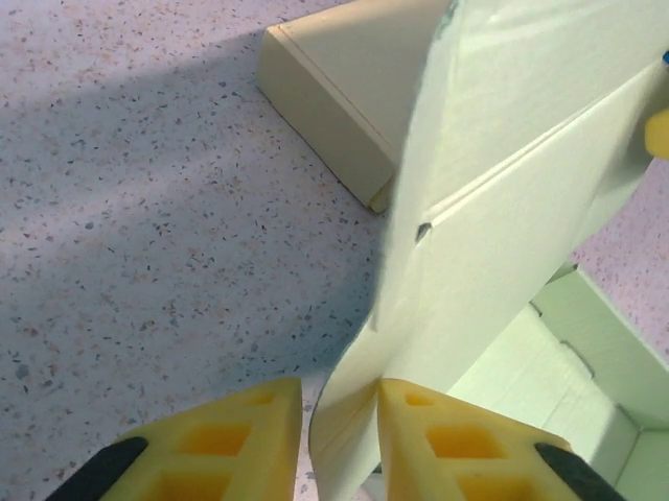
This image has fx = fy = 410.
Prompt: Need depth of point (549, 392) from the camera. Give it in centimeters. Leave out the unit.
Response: 22.5

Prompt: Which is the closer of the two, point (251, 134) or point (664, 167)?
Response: point (251, 134)

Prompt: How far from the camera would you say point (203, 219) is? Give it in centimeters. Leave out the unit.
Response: 19.7

